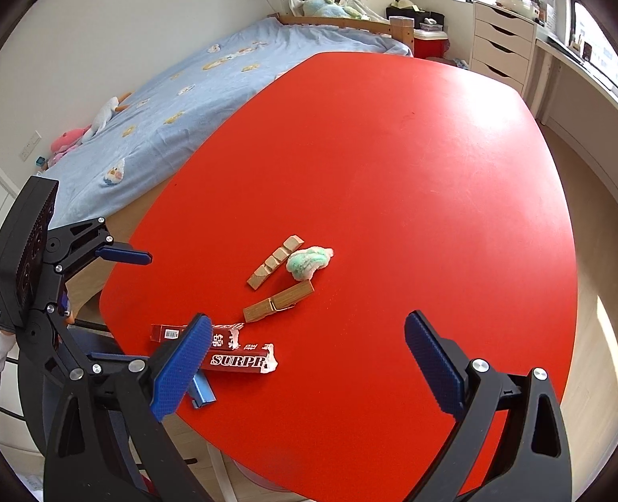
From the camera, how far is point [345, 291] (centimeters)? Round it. 19cm
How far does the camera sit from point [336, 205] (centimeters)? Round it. 23cm
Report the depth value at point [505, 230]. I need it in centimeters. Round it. 18cm
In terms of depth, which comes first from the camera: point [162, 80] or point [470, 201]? point [470, 201]
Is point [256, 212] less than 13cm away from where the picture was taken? no
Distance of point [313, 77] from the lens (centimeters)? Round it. 39cm
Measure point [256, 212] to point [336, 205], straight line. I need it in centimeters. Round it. 8cm
